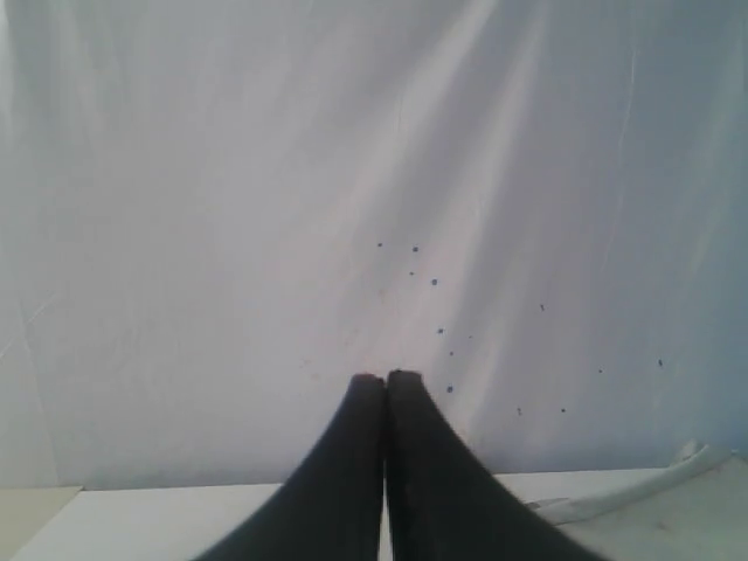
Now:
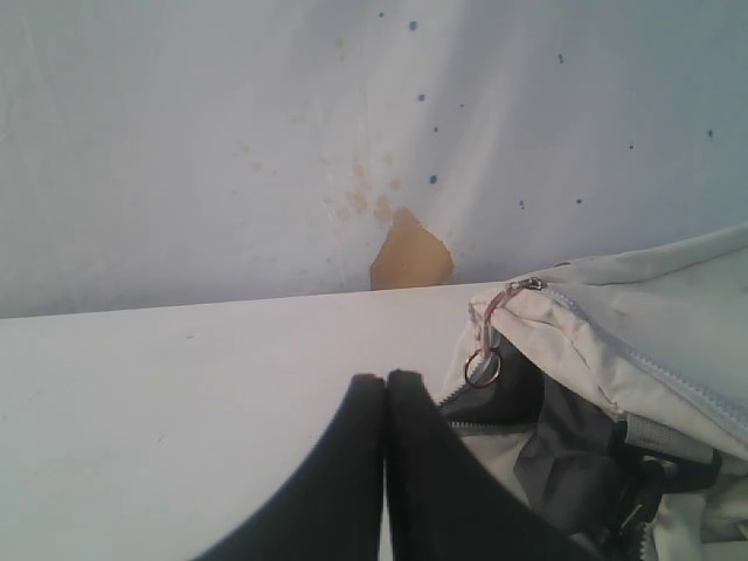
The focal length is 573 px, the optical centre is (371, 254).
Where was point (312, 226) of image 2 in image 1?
hidden
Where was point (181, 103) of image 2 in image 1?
[268, 331]
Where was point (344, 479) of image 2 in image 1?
on the gripper
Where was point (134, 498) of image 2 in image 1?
out of view
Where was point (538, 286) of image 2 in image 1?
hidden
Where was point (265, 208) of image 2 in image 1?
[323, 406]
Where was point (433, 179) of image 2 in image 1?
[451, 388]
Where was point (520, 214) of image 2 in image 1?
[520, 416]
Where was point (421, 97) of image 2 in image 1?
[442, 330]
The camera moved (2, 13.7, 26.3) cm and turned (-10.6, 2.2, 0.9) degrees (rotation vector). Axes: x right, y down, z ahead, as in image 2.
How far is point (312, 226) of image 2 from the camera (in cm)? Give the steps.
Same point in image 1: hidden, so can't triangulate
Depth by eye: about 76.0 cm
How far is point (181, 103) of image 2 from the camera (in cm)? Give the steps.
Same point in image 1: (268, 331)
Lens distortion: small
Without the rotation = (268, 331) rotated by (10.6, -2.2, -0.9) degrees = (246, 226)
Shift in y = 226 - 103 = 123 px
Pixels from centre = 226 - 254 = -28 px
Depth = (focal length * move down - pixels from centre * move ahead) / shift = (573 * 13.7 - (-28) * 26.3) / 123 = (7850.1 - (-736.4)) / 123 = 8586.5 / 123 = 69.8 cm
